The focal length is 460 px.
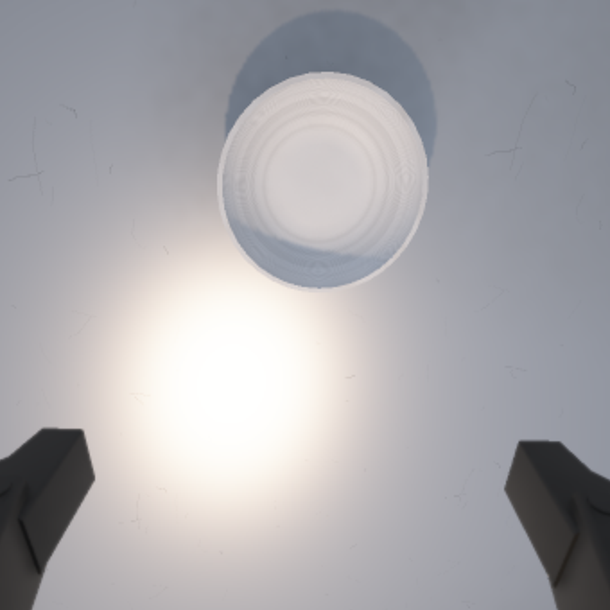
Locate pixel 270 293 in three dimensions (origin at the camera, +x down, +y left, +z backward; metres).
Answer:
(-0.007, 0.025, -0.333)

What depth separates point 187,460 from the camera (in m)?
0.386

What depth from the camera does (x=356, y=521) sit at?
1.400 feet

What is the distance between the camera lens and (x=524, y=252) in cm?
33.3

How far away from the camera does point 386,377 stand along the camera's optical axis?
0.366 metres

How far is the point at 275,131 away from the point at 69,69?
121mm

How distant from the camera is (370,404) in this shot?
0.375 meters

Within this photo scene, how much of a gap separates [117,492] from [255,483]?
0.400ft

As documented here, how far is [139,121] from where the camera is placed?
0.286 metres

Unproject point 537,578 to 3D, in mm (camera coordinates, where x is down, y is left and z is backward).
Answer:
(297, -251, -477)

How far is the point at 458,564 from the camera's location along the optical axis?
46.0cm

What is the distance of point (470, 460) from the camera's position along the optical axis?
0.406m

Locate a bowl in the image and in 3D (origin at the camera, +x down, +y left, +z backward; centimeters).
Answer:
(322,182), at (-7.7, -1.1, -30.2)

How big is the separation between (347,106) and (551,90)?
129 millimetres
